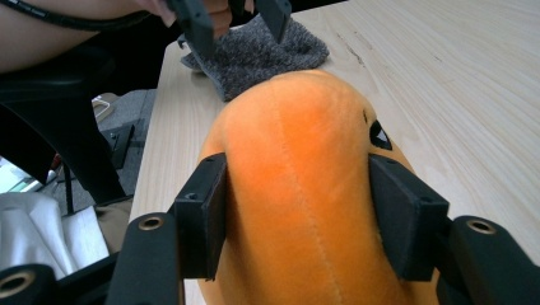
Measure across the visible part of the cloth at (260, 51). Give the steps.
Actual size ≈ 13.7 cm
Edges: (204, 73), (309, 33)
Apparent size = √((309 - 204)² + (73 - 33)²) = 112 px
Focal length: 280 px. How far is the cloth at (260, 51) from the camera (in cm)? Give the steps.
Depth = focal length · actual size / apparent size = 280 · 13.7 / 112 = 34.2 cm
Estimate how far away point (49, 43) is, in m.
0.313
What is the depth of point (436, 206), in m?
0.064
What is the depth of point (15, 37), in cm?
30.0
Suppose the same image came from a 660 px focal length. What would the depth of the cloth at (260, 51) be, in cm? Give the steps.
Depth = focal length · actual size / apparent size = 660 · 13.7 / 112 = 80.7 cm
